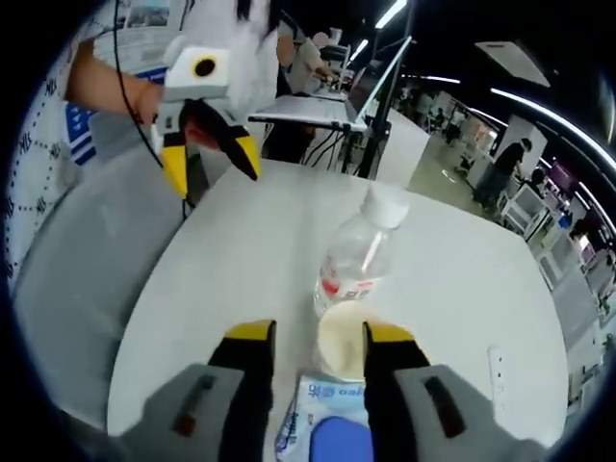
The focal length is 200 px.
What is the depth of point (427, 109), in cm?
394.6
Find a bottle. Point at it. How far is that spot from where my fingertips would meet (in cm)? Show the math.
Where the fingertips would meet: pixel (333, 316), depth ≈ 12.8 cm
Bottle: pixel (358, 259), depth ≈ 15.4 cm
Forward = object depth − fingertip depth = 15.4 − 12.8 = 2.6 cm
Right of the fingertips ≈ 2.1 cm
Down from the fingertips ≈ -3.6 cm
Straight-line distance = √(forward² + right² + down²) = √(2.6² + 2.1² + (-3.6)²) = 4.9 cm
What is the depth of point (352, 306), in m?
0.173
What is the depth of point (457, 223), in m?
0.475
